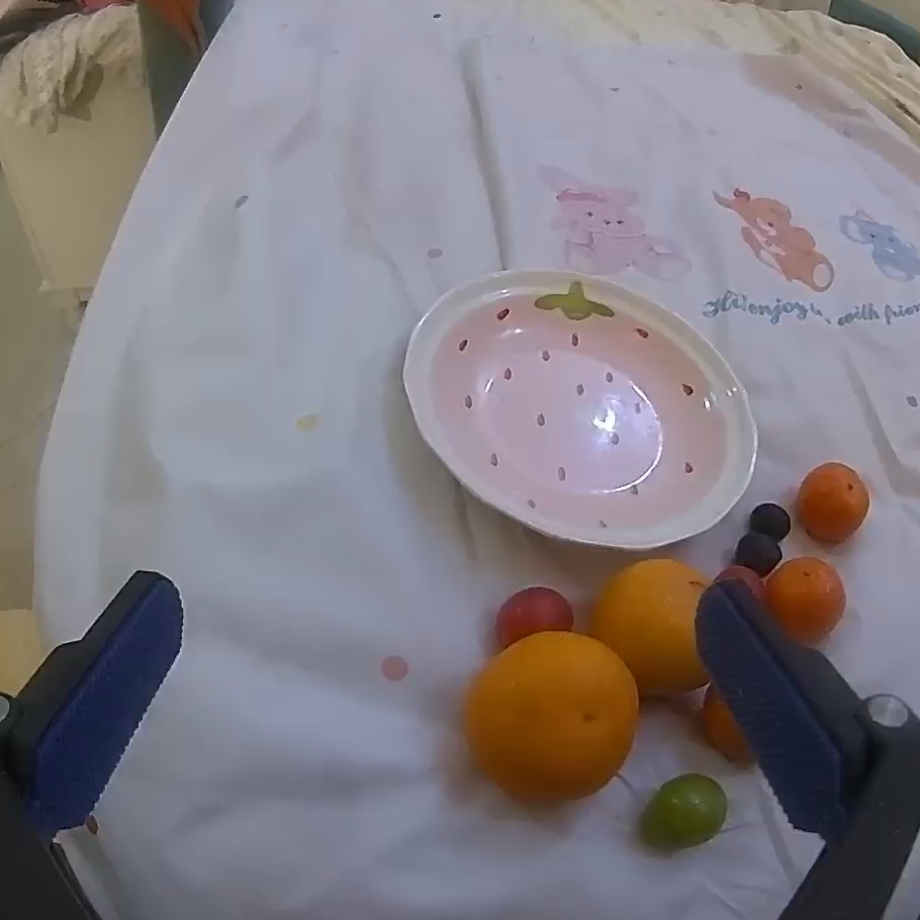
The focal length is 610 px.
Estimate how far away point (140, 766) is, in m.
0.182
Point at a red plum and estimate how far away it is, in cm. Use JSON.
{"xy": [535, 612], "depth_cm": 23.5}
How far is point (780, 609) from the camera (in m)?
0.239
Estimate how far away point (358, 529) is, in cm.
25.8
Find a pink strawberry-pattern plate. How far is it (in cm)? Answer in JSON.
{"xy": [721, 414], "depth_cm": 32.8}
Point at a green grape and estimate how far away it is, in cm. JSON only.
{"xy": [682, 810], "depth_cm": 16.9}
